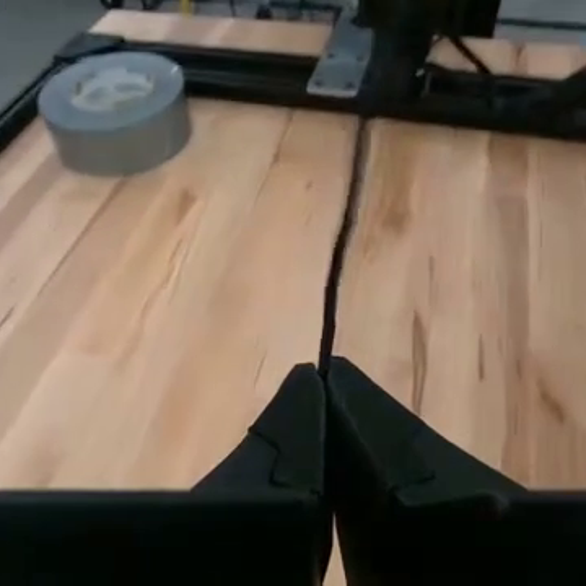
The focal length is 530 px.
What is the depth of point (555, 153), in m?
0.472
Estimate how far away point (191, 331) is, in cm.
37.1
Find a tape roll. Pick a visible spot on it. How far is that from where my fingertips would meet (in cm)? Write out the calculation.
Where the fingertips would meet: at (320, 390), depth ≈ 11.0 cm
Tape roll: at (113, 104), depth ≈ 47.8 cm
Forward = object depth − fingertip depth = 47.8 − 11.0 = 36.8 cm
Right of the fingertips ≈ -15.4 cm
Down from the fingertips ≈ -19.5 cm
Straight-line distance = √(forward² + right² + down²) = √(36.8² + (-15.4)² + (-19.5)²) = 44.4 cm
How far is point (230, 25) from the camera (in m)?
0.652
